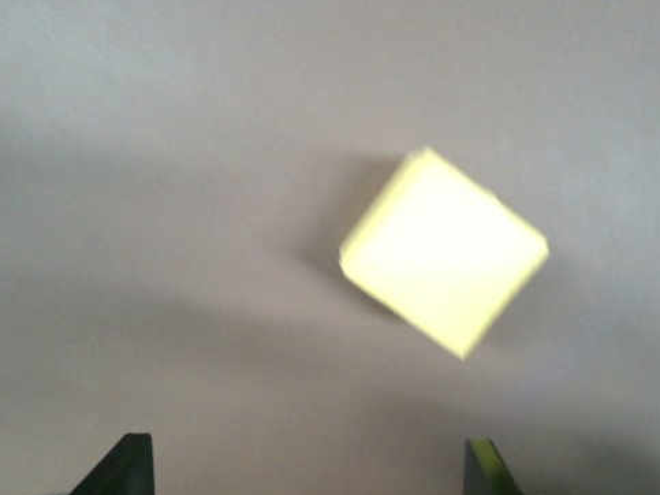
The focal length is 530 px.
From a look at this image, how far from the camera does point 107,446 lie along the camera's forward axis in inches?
11.60

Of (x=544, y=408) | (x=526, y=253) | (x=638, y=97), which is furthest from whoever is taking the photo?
(x=544, y=408)

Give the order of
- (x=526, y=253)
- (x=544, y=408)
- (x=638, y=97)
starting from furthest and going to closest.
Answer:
(x=544, y=408), (x=638, y=97), (x=526, y=253)

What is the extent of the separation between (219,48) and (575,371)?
0.251 meters

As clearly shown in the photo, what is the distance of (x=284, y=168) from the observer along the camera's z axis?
0.891 feet

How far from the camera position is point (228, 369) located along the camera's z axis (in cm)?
28.7

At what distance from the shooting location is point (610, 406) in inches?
11.15

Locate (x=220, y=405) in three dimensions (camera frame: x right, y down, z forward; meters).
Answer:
(-0.060, 0.087, 0.290)

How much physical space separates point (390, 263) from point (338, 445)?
12.9 cm

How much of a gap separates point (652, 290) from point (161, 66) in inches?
10.94

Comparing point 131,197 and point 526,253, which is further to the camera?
point 131,197

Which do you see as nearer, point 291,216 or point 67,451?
point 291,216

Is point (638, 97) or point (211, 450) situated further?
point (211, 450)

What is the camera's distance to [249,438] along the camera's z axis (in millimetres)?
292

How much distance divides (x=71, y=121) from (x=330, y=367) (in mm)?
183

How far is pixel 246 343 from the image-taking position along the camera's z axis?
28.4 cm

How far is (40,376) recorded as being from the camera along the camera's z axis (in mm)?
290

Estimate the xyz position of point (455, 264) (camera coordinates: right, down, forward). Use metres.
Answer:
(0.051, 0.007, 0.215)

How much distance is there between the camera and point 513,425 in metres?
0.286

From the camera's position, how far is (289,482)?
295mm

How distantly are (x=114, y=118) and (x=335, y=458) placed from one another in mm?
215

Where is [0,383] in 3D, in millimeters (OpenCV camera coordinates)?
(-181, 75, 291)

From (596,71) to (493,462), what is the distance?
0.212 metres
